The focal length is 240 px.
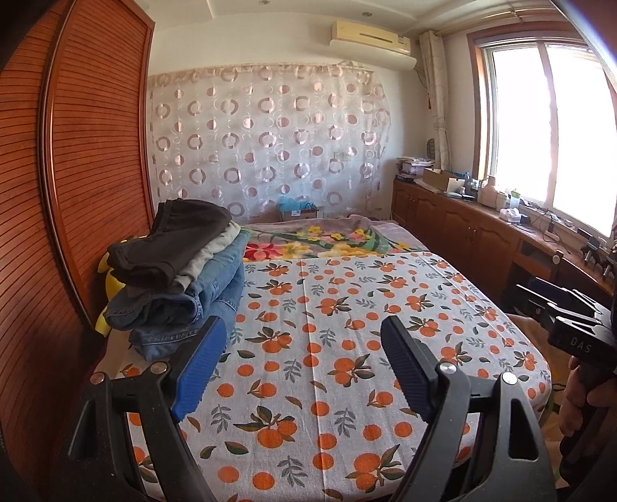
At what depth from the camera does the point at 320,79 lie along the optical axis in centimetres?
166.8

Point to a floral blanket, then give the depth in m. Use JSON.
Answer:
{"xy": [328, 239], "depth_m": 1.292}

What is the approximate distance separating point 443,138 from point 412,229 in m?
0.95

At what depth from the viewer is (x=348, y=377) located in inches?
10.61

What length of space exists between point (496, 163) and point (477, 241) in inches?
32.29

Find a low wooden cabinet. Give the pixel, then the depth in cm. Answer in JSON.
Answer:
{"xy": [482, 232], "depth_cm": 123.1}

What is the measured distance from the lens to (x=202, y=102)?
1580 millimetres

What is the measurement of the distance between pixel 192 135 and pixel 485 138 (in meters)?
2.52

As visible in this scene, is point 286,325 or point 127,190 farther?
point 127,190

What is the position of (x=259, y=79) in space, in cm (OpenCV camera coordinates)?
(-37.1, -154.2, 158.6)

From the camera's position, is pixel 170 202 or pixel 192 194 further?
pixel 192 194

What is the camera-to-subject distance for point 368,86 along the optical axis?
173.7 centimetres

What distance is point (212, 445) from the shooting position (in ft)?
0.59

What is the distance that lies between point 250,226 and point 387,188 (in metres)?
1.52

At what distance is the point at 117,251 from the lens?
0.816ft

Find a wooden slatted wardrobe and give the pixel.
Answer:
[77,174]

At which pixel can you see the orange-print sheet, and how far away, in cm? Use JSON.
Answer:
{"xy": [347, 348], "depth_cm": 31.5}

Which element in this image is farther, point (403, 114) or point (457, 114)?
point (403, 114)

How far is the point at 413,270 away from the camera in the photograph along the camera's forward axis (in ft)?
1.66

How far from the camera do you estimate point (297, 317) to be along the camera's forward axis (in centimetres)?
37.3

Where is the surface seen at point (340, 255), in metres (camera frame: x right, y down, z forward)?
(0.183, -0.023, 1.159)

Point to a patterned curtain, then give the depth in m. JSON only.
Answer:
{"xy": [266, 143], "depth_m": 1.867}
